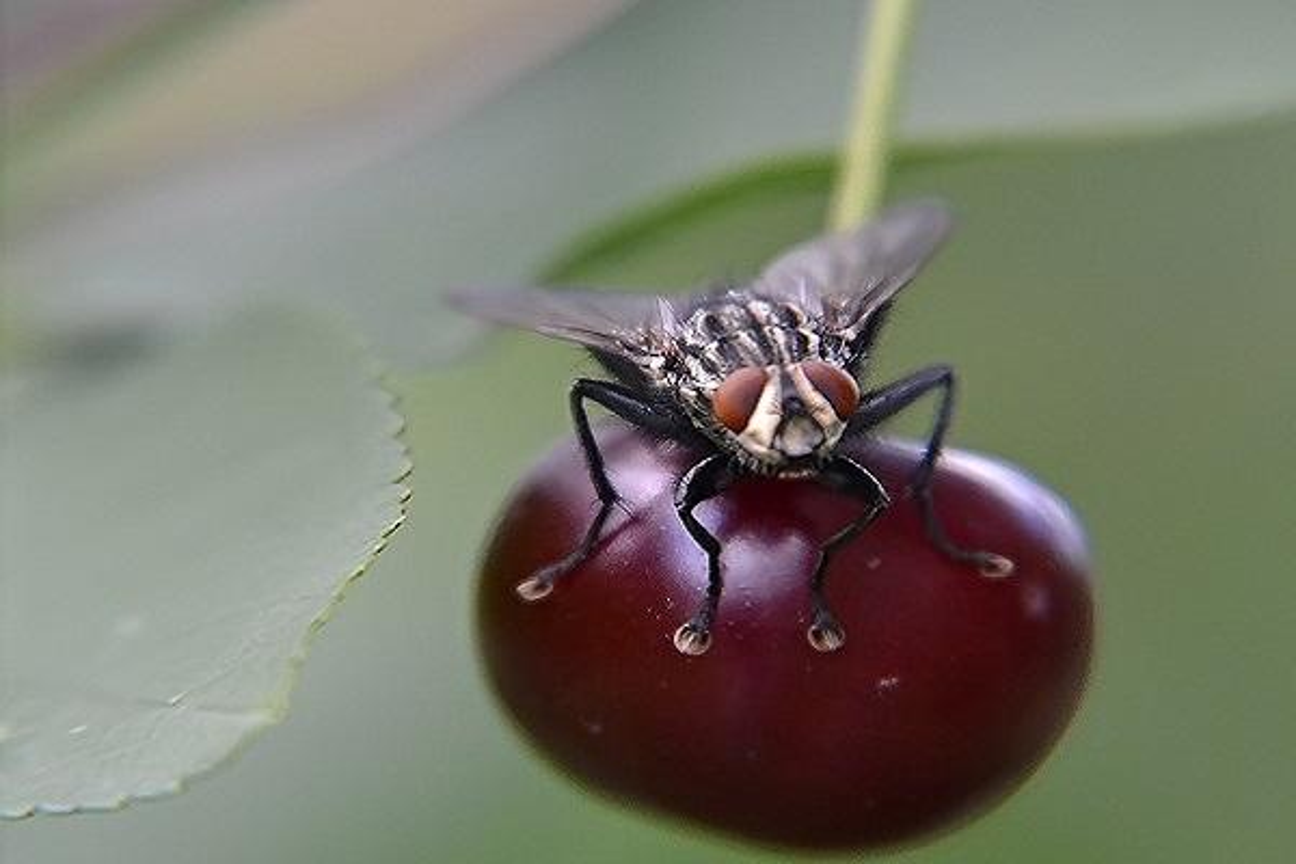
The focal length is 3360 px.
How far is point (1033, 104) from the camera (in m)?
0.130
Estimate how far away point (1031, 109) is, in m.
0.129
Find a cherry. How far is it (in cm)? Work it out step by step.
Pixel: (759, 672)
Opposite edges: (478, 621), (1087, 664)
Size in pixels = sqrt((1087 - 478)**2 + (664 - 621)**2) = 611 px
True size ~ 2.0 cm
Depth = focal length * true size / size in pixels = 3360 * 2.0 / 611 = 11.0 cm
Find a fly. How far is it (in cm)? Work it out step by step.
Pixel: (754, 387)
Opposite edges: (573, 413), (953, 370)
Size in pixels = sqrt((953 - 573)**2 + (413 - 370)**2) = 382 px
True size ~ 1.2 cm
Depth = focal length * true size / size in pixels = 3360 * 1.2 / 382 = 10.6 cm
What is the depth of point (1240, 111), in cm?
12.5
